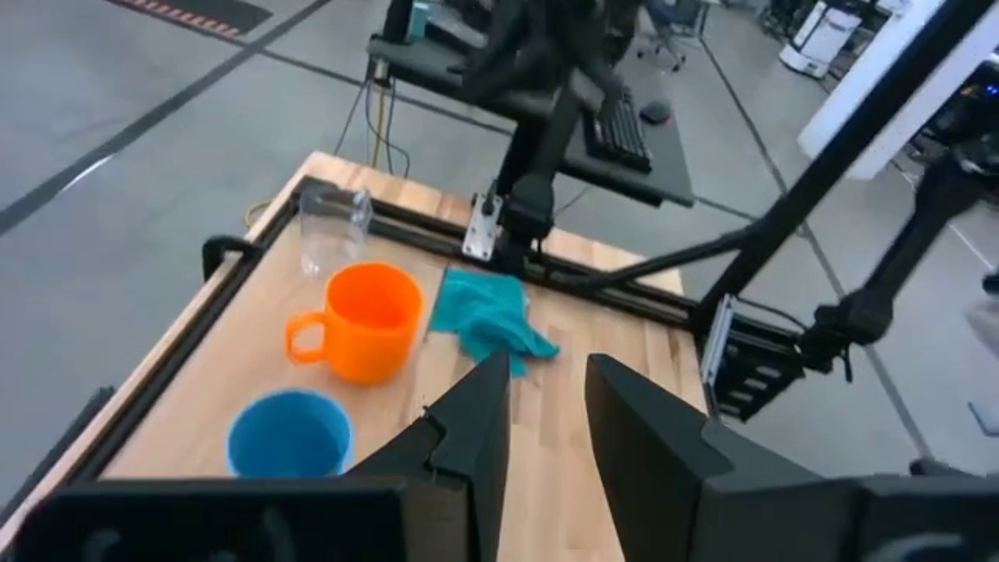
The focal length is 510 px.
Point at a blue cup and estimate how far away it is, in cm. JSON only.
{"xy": [289, 434], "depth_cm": 37.3}
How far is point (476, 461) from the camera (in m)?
0.062
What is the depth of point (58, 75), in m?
2.226
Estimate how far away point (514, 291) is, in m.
0.841
